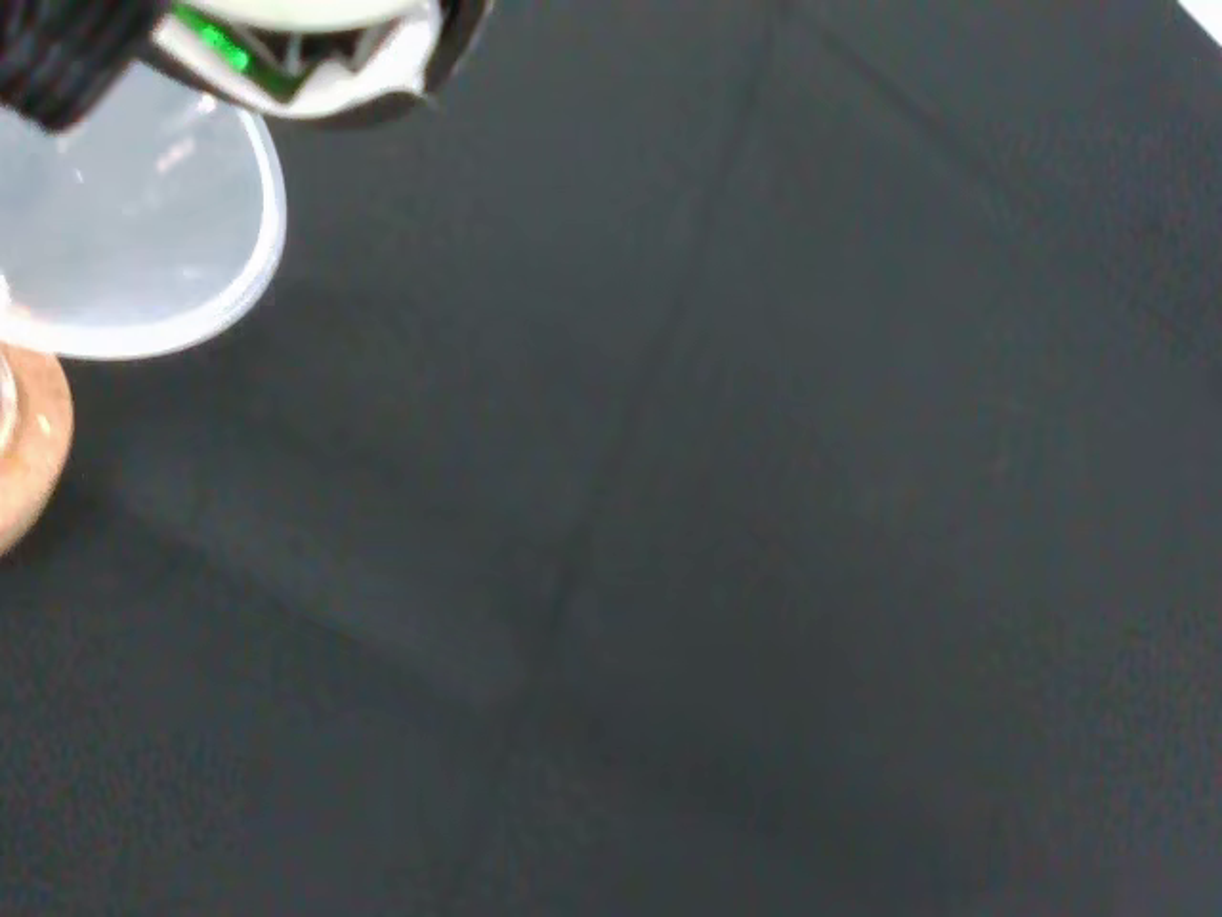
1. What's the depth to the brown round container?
Close to 30.3 centimetres.
